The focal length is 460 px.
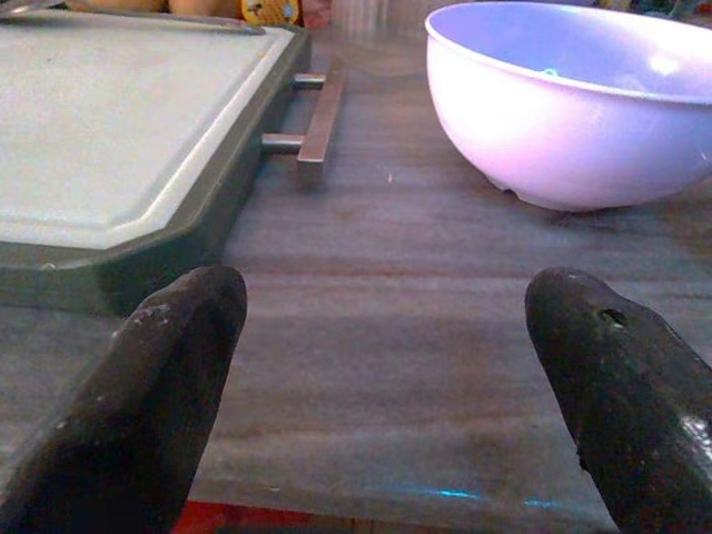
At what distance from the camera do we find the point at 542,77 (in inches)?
5.46

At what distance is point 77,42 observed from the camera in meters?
0.278

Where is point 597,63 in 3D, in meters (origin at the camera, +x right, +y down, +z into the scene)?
(0.124, -0.105, 0.235)

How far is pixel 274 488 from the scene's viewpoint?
106mm

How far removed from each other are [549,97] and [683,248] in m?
0.094

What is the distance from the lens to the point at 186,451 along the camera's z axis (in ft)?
0.230

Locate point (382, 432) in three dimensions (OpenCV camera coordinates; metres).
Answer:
(0.006, 0.043, 0.116)

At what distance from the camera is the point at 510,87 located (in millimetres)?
148

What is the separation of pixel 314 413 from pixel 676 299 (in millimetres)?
134

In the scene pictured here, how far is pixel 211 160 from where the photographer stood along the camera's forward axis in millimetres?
173

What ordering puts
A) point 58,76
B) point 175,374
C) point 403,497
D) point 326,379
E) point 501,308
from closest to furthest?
point 175,374 → point 403,497 → point 326,379 → point 501,308 → point 58,76

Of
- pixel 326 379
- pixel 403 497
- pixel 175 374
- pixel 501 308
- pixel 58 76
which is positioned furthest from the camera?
pixel 58 76

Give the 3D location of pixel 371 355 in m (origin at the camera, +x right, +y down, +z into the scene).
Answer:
(0.003, 0.026, 0.133)

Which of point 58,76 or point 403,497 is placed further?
point 58,76

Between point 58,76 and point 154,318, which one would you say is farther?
point 58,76

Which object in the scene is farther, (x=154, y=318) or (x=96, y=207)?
(x=96, y=207)

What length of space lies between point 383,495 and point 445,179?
0.474ft

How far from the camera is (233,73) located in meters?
0.252

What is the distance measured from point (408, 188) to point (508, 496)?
0.432 feet

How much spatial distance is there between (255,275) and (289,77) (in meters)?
0.159

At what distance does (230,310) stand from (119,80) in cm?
20.1

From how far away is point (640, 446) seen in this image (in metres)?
0.063

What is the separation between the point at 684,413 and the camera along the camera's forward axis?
0.191 ft
